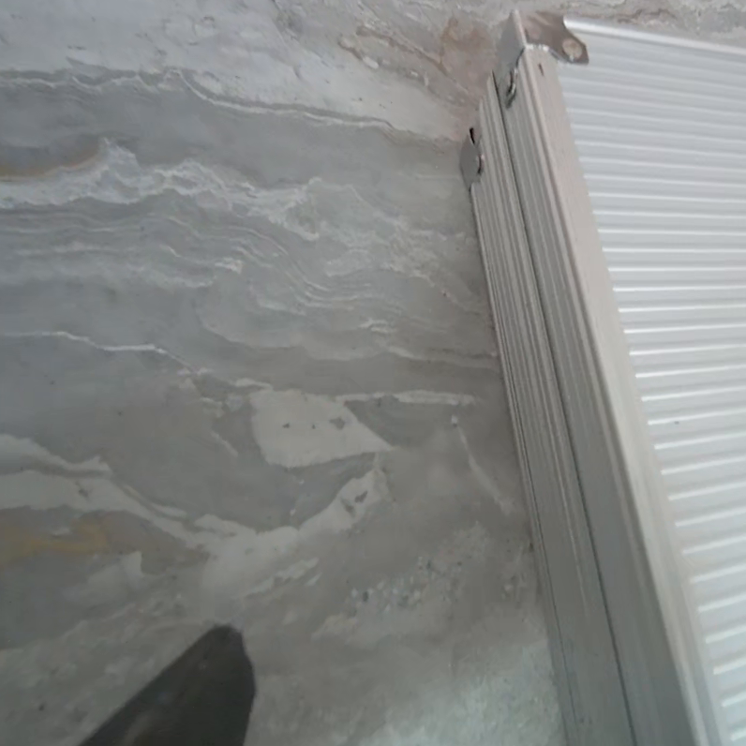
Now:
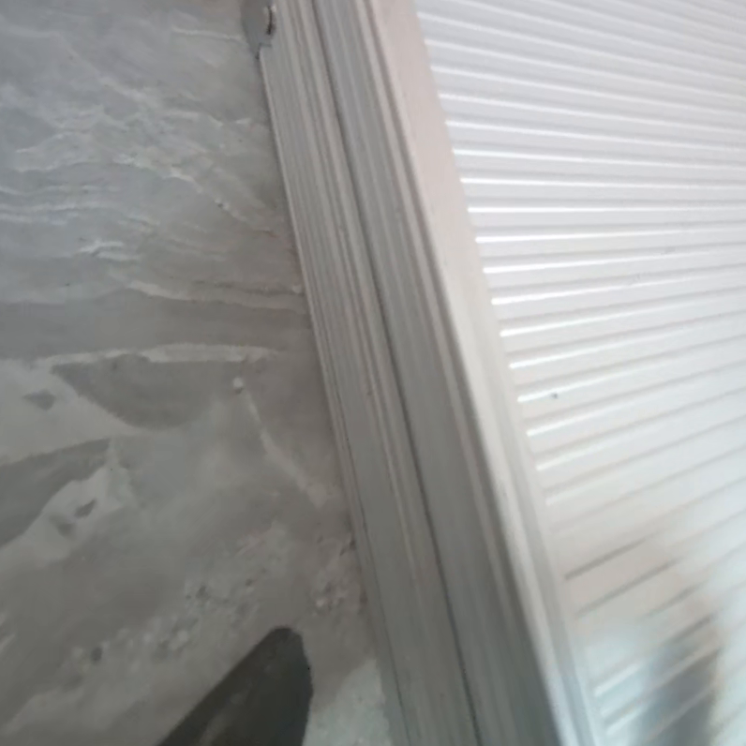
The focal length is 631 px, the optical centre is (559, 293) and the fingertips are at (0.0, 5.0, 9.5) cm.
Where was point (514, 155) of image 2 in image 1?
[652, 250]
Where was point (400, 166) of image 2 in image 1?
[567, 262]
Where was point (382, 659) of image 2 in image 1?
[552, 638]
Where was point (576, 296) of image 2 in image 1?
[701, 353]
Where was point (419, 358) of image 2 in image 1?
[582, 409]
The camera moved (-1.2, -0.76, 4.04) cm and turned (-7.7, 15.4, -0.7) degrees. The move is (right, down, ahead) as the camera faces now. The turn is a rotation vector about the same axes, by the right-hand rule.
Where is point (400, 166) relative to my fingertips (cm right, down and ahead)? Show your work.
Same point in image 1: (567, 262)
Lens distortion: small
With the camera's turn undone = (567, 262) rotated by (7.7, -15.4, 0.7) degrees = (393, 172)
Disparity in x = 393 - 400 = -7 px, too small to triangulate
Depth by eye: about 9.7 cm
Right of the camera: about -2.4 cm
Down from the camera: about -1.8 cm
Offset = (right, down, depth) - fingertips = (-2.4, -1.8, 9.7) - (0.0, 5.0, 9.5) = (-2.4, -6.8, 0.2) cm
Between the fingers? no
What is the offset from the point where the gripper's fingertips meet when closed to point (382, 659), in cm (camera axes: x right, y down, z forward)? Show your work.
Same point in image 1: (552, 638)
Lens distortion: small
With the camera's turn undone = (552, 638) rotated by (7.7, -15.4, 0.7) degrees = (380, 544)
Disparity in y = 544 - 659 = -115 px
Pixels from centre = 544 - 293 = 251 px
Depth = (focal length * move down - pixels from centre * move ahead) / disparity = (631 * (-0.76) - 251 * 4.04) / (-115) = (-479.56 - 1014.04) / (-115) = -1493.6 / (-115) = 13.0 cm
Right of the camera: about -3.6 cm
Down from the camera: about 7.1 cm
Offset = (right, down, depth) - fingertips = (-3.6, 7.1, 13.0) - (0.0, 5.0, 9.5) = (-3.6, 2.1, 3.5) cm
Between the fingers? no
